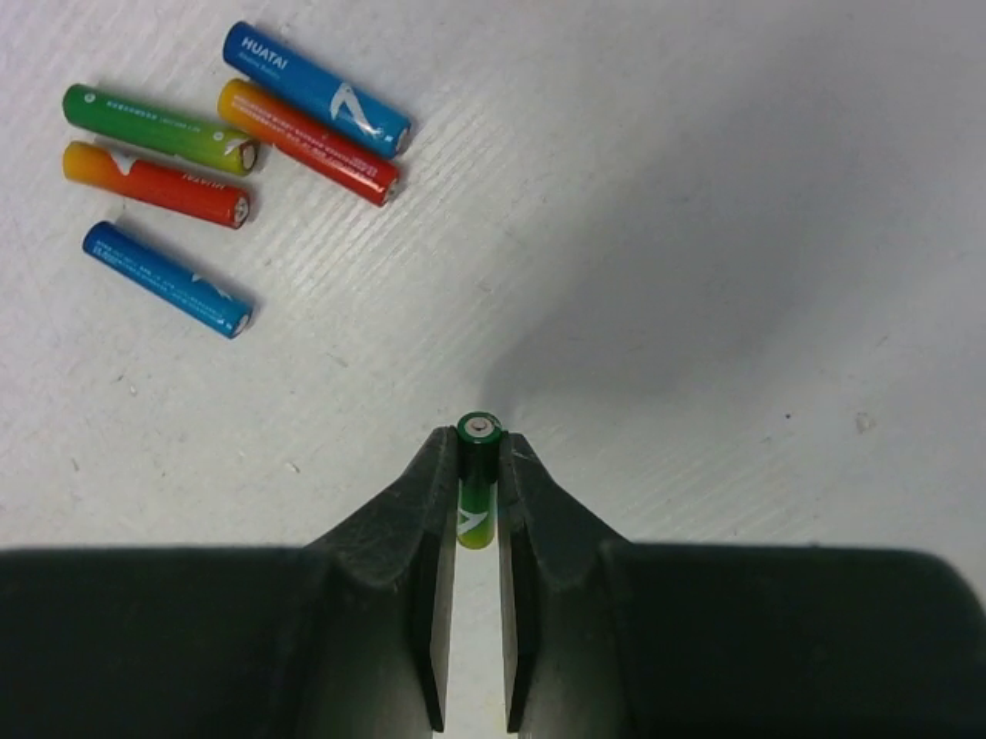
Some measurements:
Q: Need the green battery @ x=210, y=145's length. Roughly is fine. Use a full sentence.
A: From one end to the other, the green battery @ x=210, y=145 is roughly 5 centimetres.
